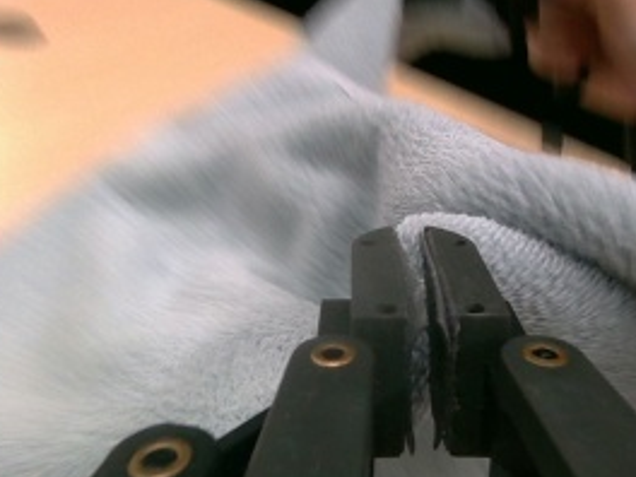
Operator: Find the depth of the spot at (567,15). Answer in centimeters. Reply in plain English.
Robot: The camera is 27.6 centimetres from the spot at (567,15).
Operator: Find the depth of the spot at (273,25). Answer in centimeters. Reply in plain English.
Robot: The camera is 56.9 centimetres from the spot at (273,25).
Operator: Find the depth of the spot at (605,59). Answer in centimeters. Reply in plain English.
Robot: The camera is 28.5 centimetres from the spot at (605,59).
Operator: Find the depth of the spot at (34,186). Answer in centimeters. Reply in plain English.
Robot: The camera is 30.6 centimetres from the spot at (34,186).
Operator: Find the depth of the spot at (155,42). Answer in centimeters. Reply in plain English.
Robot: The camera is 47.6 centimetres from the spot at (155,42).
